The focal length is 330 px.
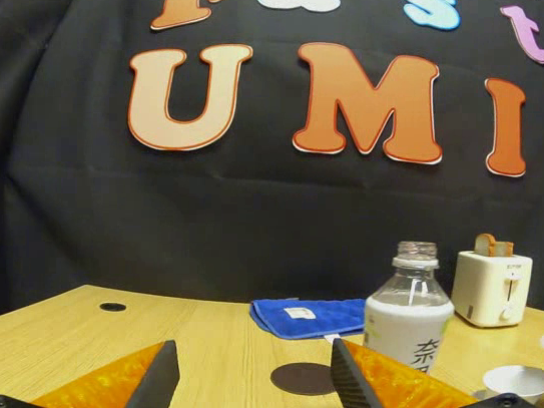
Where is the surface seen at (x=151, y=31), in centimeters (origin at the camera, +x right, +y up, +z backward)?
(-31.8, 53.5, -70.9)

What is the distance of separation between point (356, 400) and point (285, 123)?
26.01 inches

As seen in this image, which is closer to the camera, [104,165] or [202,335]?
[202,335]

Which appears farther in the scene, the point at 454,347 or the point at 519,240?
the point at 519,240

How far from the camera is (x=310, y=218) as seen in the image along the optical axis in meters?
0.698

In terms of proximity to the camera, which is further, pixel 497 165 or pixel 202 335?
pixel 497 165

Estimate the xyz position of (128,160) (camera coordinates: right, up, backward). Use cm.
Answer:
(-32.4, 11.3, -67.0)

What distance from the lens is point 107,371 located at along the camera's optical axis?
0.097m

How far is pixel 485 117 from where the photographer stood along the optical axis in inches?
27.29

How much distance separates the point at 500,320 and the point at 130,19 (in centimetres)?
124.2

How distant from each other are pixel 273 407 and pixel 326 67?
29.55 inches

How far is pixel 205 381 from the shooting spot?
0.332m

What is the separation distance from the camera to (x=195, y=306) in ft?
2.110

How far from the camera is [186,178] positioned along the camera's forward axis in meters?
0.679

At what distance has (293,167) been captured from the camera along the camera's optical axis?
0.694 meters

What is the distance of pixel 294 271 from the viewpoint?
70.0 centimetres

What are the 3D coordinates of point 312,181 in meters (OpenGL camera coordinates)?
(0.088, 0.055, -0.696)

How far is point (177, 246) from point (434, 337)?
604mm

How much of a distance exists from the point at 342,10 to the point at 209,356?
0.934 metres

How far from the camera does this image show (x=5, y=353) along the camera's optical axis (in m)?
0.266

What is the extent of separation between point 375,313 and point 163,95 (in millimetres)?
699
